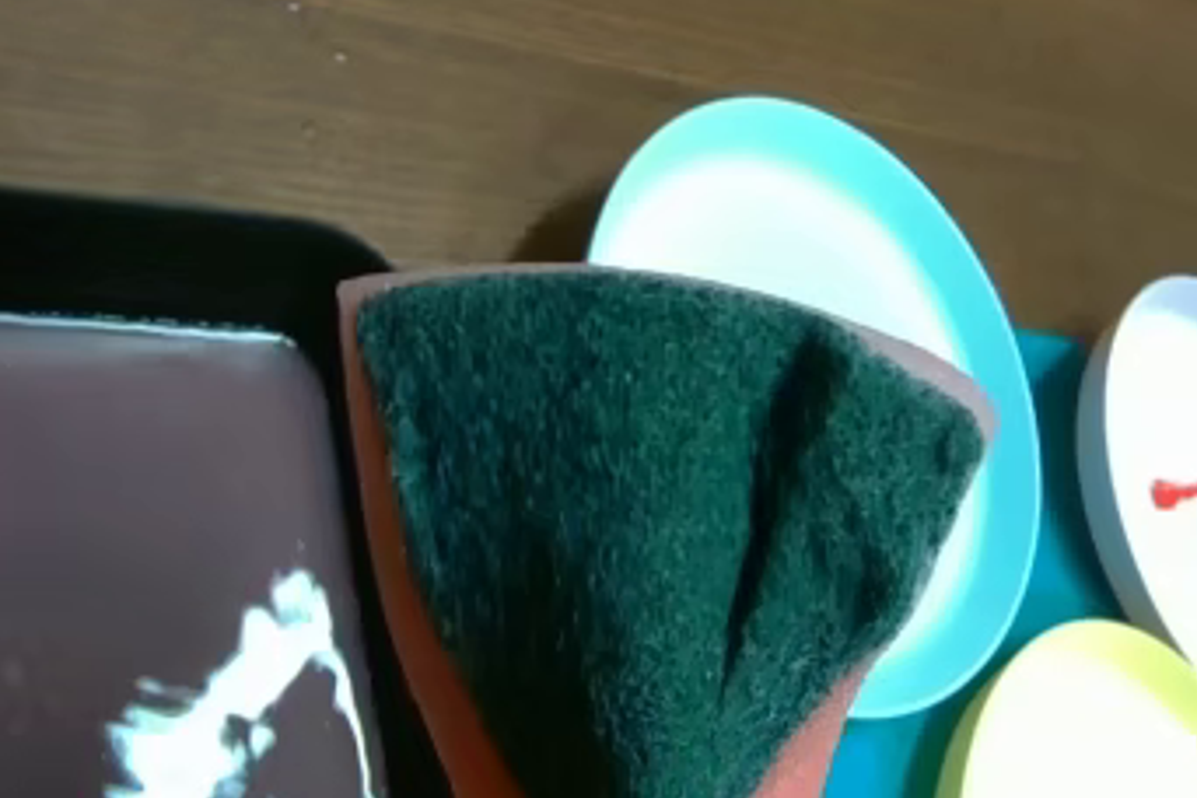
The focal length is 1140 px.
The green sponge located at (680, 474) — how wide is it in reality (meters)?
0.044 m.
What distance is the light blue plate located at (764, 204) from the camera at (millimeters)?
356 mm.
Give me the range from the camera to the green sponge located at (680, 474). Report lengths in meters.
0.083 m.
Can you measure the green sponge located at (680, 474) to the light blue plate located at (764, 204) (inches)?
11.3 in.
